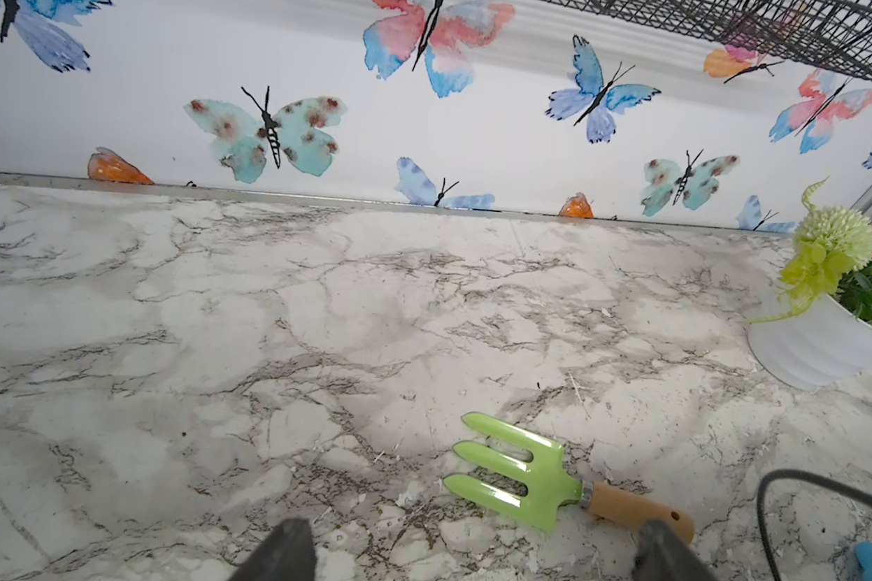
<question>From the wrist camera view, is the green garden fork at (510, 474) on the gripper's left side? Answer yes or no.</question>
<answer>No.</answer>
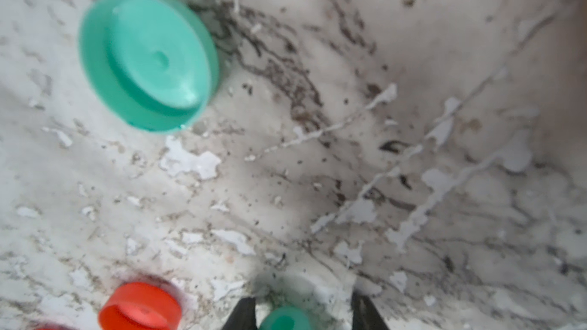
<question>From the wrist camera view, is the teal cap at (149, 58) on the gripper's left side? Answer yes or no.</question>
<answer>Yes.</answer>
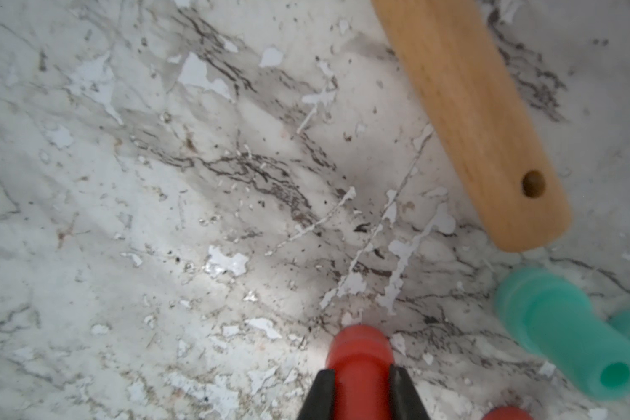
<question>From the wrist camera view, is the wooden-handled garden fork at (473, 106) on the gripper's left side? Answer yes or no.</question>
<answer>No.</answer>
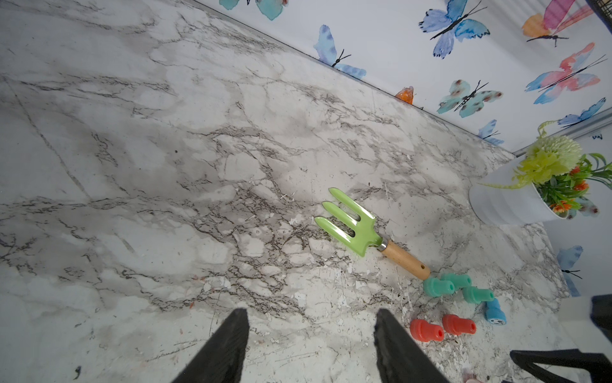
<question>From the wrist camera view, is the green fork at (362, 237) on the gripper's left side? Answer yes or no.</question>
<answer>No.</answer>
